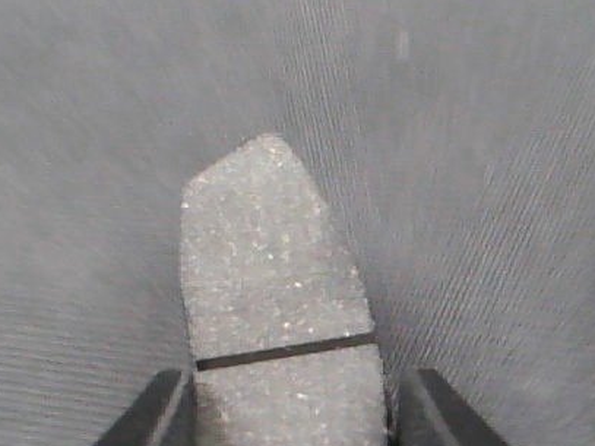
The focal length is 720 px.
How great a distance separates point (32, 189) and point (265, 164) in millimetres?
114

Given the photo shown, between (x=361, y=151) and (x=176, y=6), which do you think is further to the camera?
(x=176, y=6)

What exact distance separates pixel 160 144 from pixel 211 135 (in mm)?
17

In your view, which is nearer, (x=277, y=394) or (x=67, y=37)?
(x=277, y=394)

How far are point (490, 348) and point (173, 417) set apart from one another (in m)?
0.108

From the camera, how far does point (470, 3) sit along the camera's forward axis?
22.4 centimetres

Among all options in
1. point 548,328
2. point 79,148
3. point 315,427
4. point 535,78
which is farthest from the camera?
point 79,148

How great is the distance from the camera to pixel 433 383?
4.30 inches

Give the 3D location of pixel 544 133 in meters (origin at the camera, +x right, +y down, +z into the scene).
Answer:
(0.069, -0.025, 0.204)

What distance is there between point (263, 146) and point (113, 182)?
0.296 ft

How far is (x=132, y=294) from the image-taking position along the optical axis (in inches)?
8.33

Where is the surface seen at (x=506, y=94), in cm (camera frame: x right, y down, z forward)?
(6.0, -3.7, 21.0)

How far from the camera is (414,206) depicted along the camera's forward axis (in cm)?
20.3

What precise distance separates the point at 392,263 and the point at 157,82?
0.324 ft

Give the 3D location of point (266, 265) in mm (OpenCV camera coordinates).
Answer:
(-6, 8, 132)

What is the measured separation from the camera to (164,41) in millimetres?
242

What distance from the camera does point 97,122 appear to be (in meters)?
0.236

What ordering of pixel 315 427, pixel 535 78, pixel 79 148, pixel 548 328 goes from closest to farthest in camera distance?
pixel 315 427 < pixel 548 328 < pixel 535 78 < pixel 79 148

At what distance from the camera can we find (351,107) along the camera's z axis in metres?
0.219

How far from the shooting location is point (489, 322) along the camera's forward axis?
0.188 m

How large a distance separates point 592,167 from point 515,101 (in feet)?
0.094

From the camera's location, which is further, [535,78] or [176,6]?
[176,6]

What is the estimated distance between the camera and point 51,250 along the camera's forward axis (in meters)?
0.222
